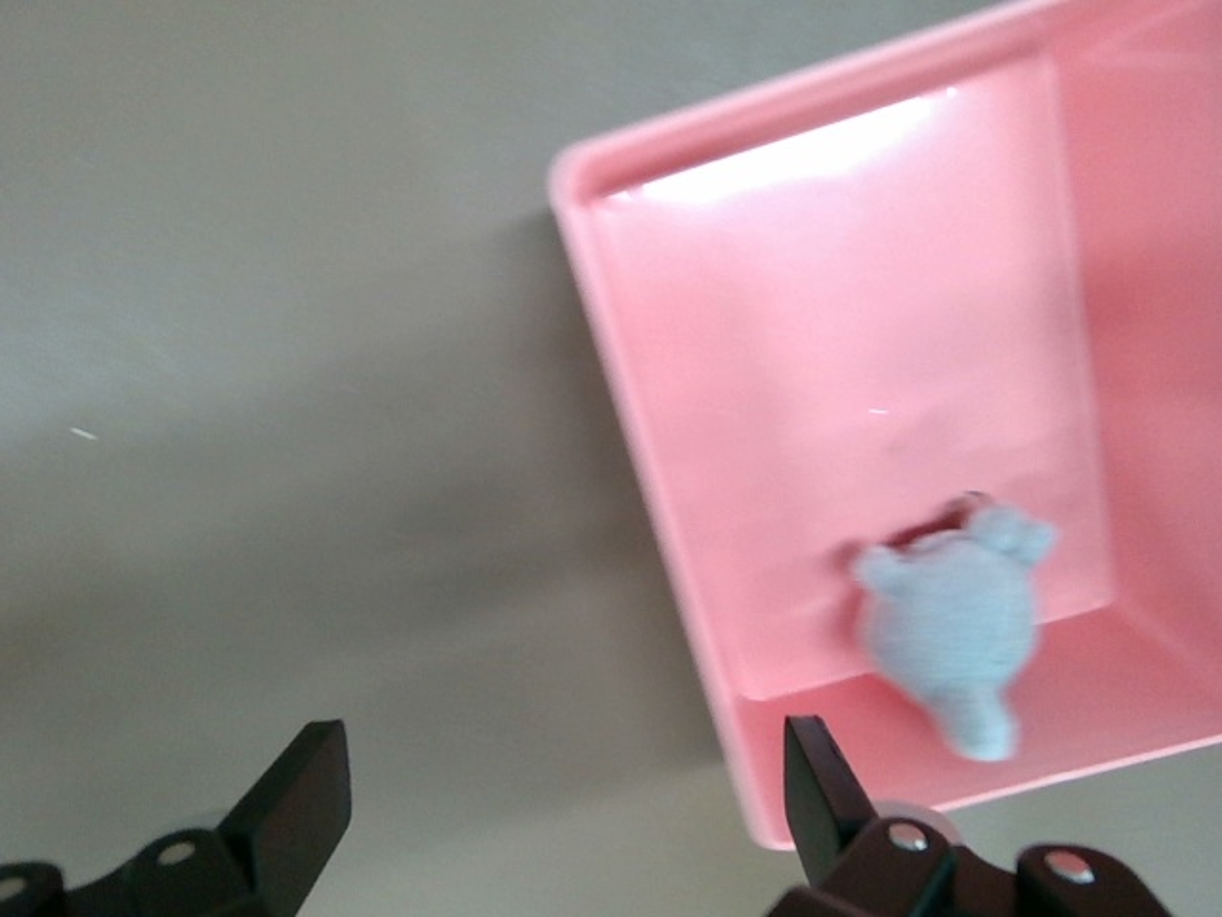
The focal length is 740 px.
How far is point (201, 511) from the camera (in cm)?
39.5
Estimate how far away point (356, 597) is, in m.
0.412
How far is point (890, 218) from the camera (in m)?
0.355
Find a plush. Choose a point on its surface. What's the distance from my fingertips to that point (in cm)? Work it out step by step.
Where the fingertips would meet: at (566, 730), depth: about 16.4 cm
Plush: at (951, 635), depth: about 35.3 cm
Ahead = object depth - fingertip depth = 35.3 - 16.4 = 18.9 cm
Right of the fingertips: about 17.2 cm
Down from the fingertips: about 2.4 cm
Total distance = sqrt(ahead^2 + right^2 + down^2) = sqrt(18.9^2 + 17.2^2 + 2.4^2) = 25.7 cm
